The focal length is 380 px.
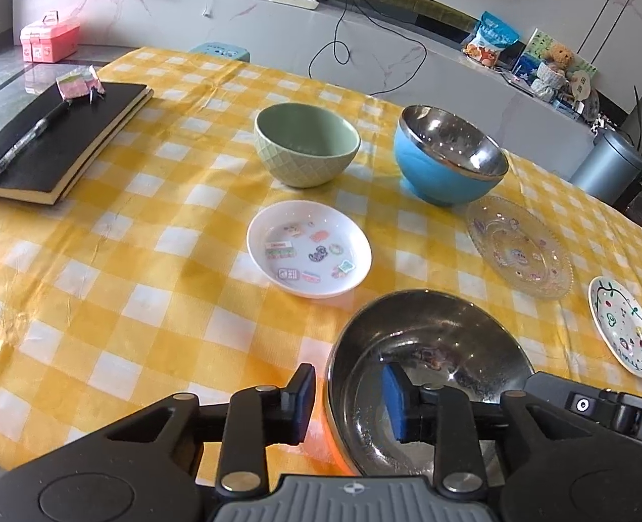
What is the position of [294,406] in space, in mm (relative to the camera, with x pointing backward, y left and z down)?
(-101, 8, 41)

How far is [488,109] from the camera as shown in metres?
1.424

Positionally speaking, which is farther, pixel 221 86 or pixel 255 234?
pixel 221 86

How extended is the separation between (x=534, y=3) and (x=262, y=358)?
6.057 ft

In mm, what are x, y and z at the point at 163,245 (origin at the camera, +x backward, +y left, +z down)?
(-268, 119, -13)

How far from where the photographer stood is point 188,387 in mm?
207

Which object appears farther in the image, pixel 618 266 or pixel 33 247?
pixel 618 266

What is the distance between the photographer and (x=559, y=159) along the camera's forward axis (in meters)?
1.502

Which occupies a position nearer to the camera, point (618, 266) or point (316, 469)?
point (316, 469)

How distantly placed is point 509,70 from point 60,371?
191.6cm

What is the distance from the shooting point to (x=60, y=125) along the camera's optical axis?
30.1 centimetres

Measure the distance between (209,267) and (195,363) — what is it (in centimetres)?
7.5

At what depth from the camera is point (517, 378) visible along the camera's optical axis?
182 mm

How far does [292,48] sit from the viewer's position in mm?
1376

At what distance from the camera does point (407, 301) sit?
199 mm

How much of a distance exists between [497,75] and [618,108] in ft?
2.644

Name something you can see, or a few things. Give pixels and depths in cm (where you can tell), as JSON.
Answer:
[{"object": "grey bin", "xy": [606, 165], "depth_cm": 127.2}, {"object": "black notebook", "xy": [56, 144], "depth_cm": 28.1}, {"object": "yellow checked cloth", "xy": [124, 268], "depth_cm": 24.8}, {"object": "green bowl", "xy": [307, 144]}, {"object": "orange steel-lined bowl", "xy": [427, 349], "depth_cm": 19.8}, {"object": "blue steel-lined bowl", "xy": [450, 155]}]

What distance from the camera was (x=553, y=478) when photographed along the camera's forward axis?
5.0cm
